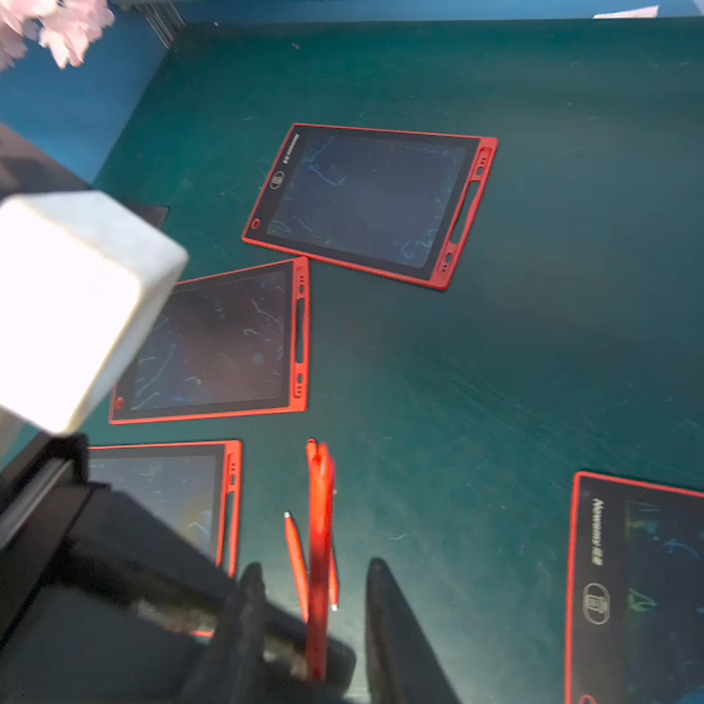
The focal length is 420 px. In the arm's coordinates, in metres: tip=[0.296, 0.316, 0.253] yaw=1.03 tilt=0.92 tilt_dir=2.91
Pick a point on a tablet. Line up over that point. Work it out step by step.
Tablet: pixel (369, 199)
Going straight down, the gripper lands at: (431, 557)
Gap right in the picture ≈ -0.029 m
Gap up in the picture ≈ 0.300 m
Picture right, in the arm's axes = (cos(yaw), sin(yaw)) = (cos(1.03), sin(1.03)) = (0.515, 0.857)
Picture up, in the arm's axes = (-sin(yaw), cos(yaw)) = (-0.857, 0.515)
Move = gap right × picture right + gap up × picture up = -0.029 × (0.515, 0.857) + 0.300 × (-0.857, 0.515) = (-0.272, 0.130) m
Goal = tip + move = (0.296, 0.316) + (-0.272, 0.130) = (0.024, 0.446) m
Distance to move = √((-0.272)² + 0.130²) = 0.301 m
Lined up to begin with (within 0.02 m)? 0.301 ≥ 0.02, so no
